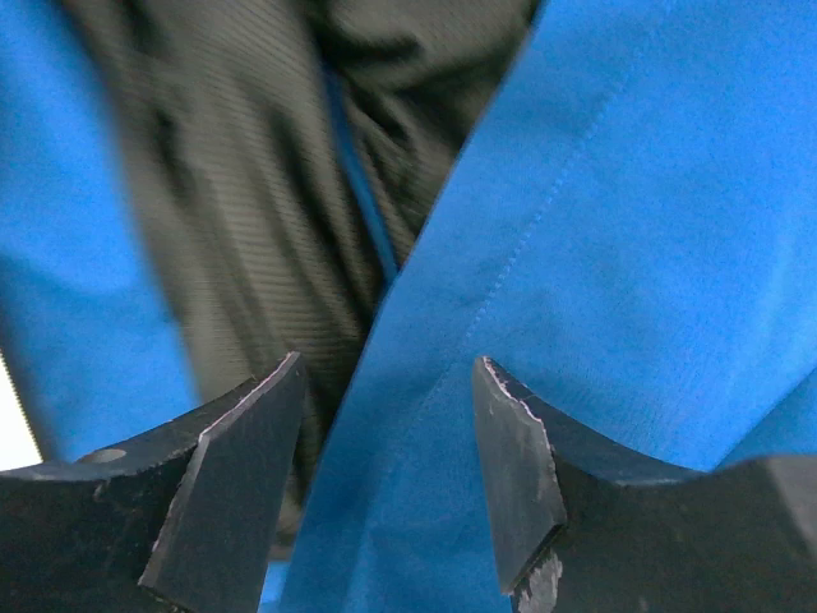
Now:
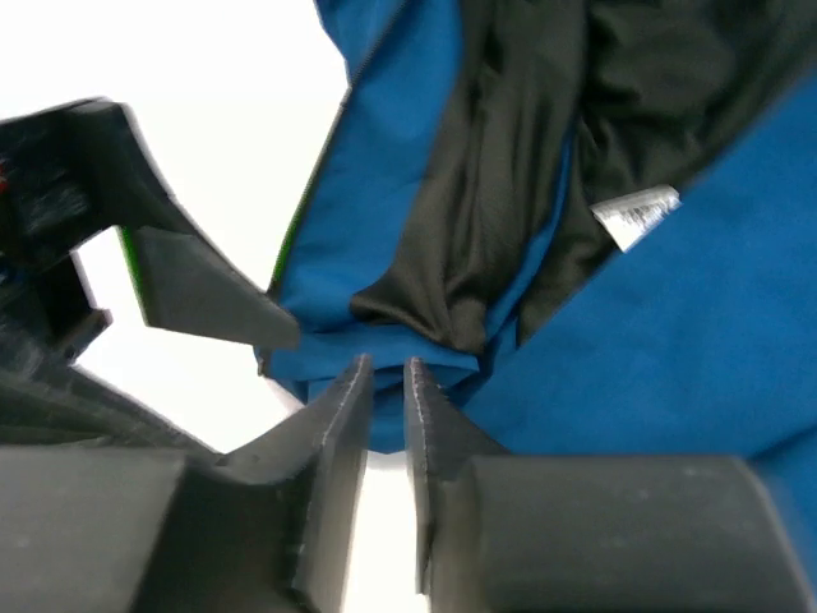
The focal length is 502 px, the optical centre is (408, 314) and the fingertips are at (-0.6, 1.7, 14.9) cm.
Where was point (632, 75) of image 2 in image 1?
[394, 11]
